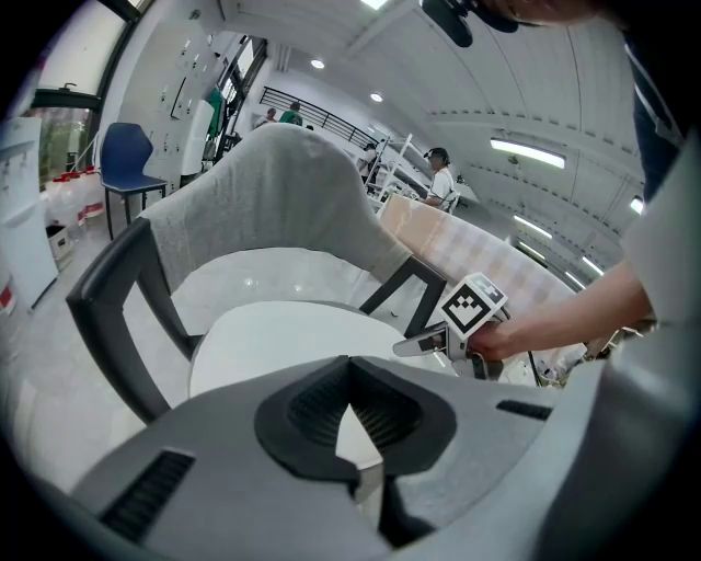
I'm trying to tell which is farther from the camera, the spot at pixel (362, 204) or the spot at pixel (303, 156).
the spot at pixel (362, 204)
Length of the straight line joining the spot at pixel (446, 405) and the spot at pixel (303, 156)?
about 0.420 m
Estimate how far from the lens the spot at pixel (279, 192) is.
about 0.305 m
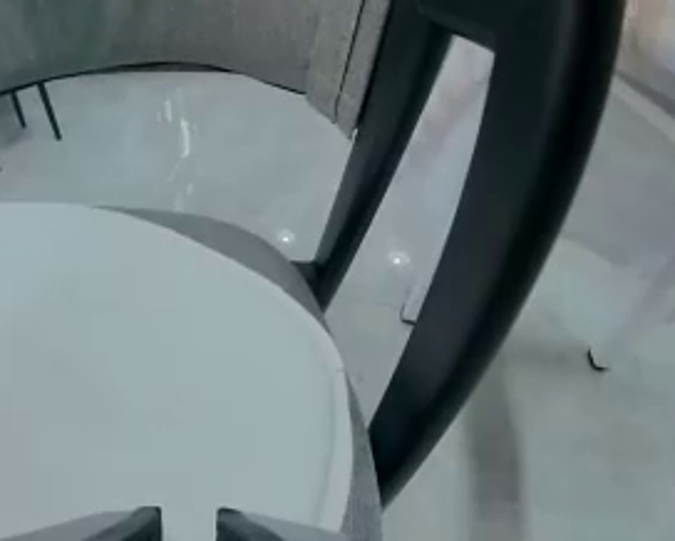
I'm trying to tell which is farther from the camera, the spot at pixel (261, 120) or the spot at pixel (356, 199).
the spot at pixel (261, 120)
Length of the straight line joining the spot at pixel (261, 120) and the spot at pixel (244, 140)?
about 0.199 m
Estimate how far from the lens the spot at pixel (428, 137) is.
about 0.673 m
